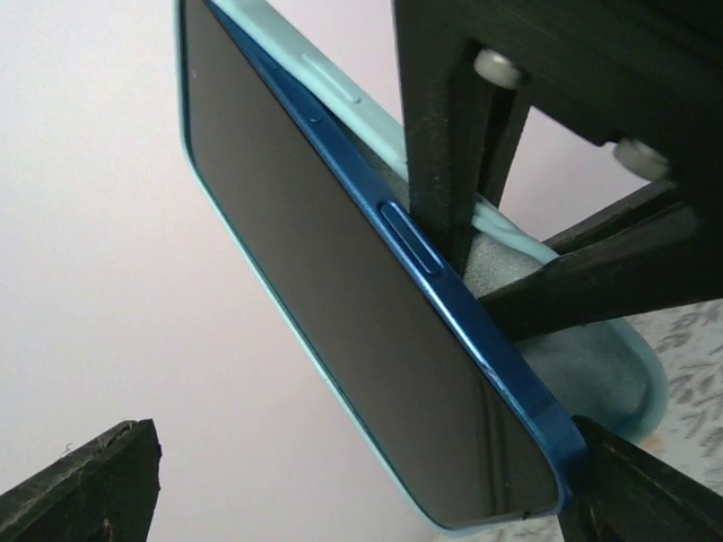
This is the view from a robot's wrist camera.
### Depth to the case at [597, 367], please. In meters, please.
0.090 meters

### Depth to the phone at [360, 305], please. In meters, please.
0.112 meters

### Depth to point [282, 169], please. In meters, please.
0.112 meters

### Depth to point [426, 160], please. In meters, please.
0.082 meters

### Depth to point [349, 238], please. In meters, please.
0.101 meters

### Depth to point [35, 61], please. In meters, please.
0.352 meters

